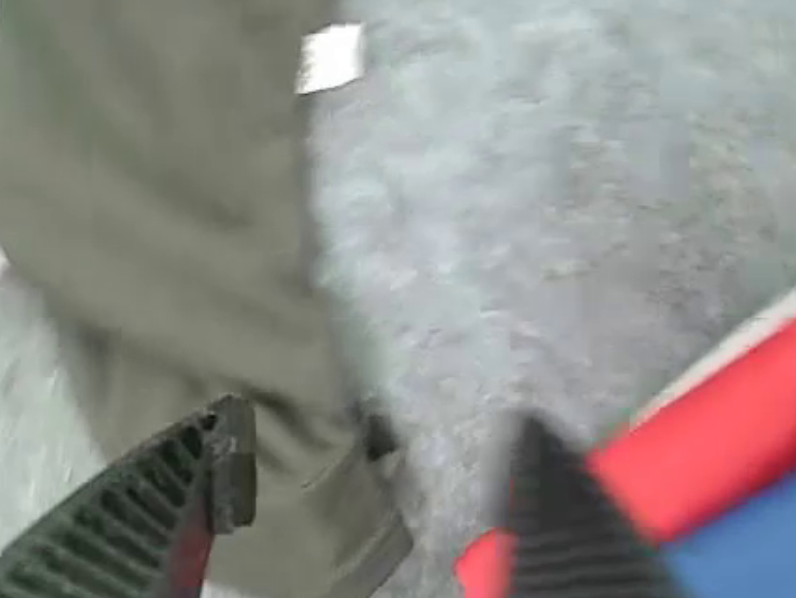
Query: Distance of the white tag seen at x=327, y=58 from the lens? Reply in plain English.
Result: The camera sees the white tag seen at x=327, y=58 at a depth of 9.5 in.
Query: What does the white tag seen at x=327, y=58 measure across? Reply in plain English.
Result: The width across the white tag seen at x=327, y=58 works out to 0.7 in.
